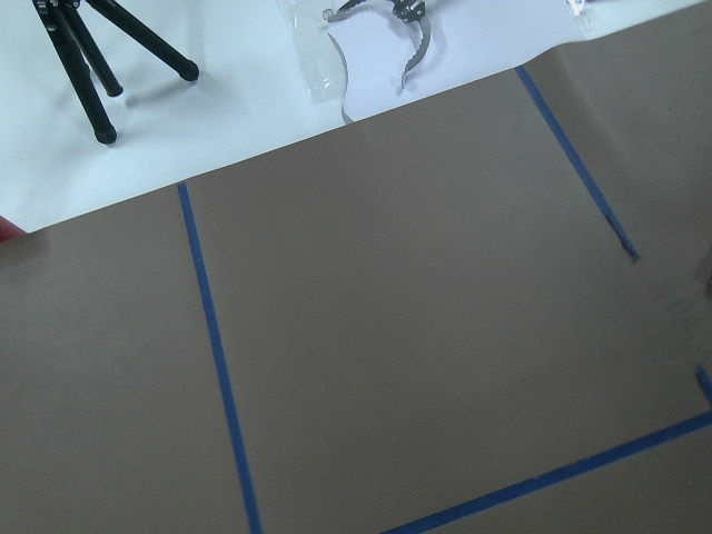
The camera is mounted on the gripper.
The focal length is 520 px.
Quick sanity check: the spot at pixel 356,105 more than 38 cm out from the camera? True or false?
true
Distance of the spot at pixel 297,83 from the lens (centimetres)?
I'd estimate 74.1 cm.
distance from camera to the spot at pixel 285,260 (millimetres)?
The spot at pixel 285,260 sits about 522 mm away.
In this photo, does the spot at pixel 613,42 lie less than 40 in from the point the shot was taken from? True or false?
true
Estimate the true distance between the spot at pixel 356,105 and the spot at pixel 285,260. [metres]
About 0.296 m.
